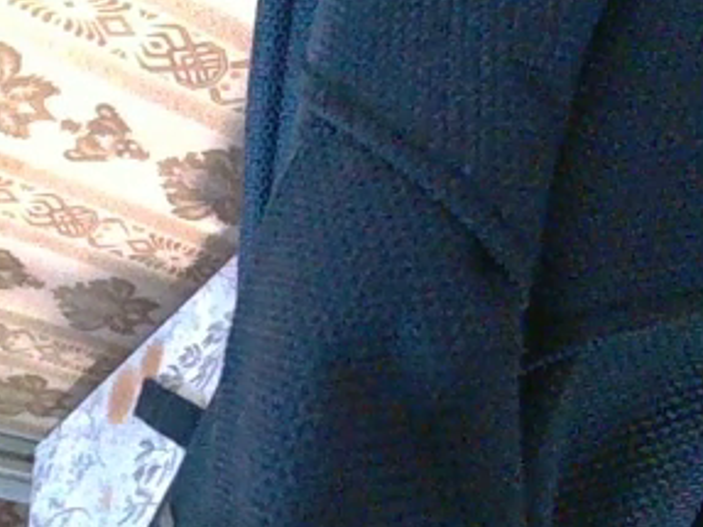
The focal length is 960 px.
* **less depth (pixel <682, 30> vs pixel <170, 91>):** Pixel <682, 30>.
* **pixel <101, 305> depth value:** 62.4 centimetres.
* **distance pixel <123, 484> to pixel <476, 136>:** 53.4 centimetres.
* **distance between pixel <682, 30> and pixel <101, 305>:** 57.2 centimetres.
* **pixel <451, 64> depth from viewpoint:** 8.1 centimetres.
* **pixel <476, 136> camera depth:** 7.9 centimetres.
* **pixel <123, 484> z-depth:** 57.0 centimetres.
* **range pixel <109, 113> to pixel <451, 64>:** 43.4 centimetres.
